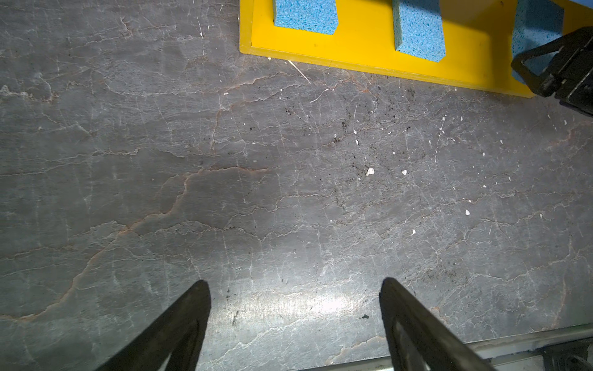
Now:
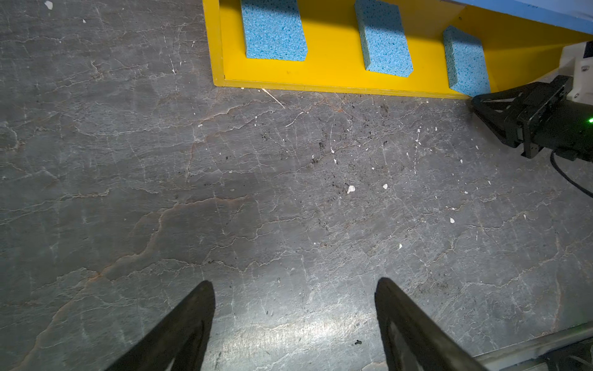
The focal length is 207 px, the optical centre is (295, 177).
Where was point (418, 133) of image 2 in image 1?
[442, 121]
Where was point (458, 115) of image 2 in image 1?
[485, 106]
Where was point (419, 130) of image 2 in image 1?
[444, 118]
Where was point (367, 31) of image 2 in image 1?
[402, 7]
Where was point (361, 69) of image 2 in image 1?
[390, 48]
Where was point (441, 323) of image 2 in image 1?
[446, 308]
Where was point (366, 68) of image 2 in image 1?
[396, 48]
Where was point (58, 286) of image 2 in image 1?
[92, 235]
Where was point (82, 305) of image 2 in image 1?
[113, 255]
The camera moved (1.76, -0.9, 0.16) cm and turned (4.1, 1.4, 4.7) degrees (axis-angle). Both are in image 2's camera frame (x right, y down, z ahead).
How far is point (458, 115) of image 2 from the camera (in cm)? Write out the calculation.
Match in image 1: (485, 106)
Lens distortion: small
With the camera's turn undone = (485, 106) rotated by (-4.1, -1.4, -4.7) degrees = (466, 109)
Shift in x = 466 - 458 = 8 px, too small to triangulate
Estimated depth ~ 35.1 cm
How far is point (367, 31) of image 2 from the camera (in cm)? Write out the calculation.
Match in image 1: (402, 7)
Lens distortion: small, but non-square pixels can throw off triangulation
Estimated depth ~ 30.2 cm
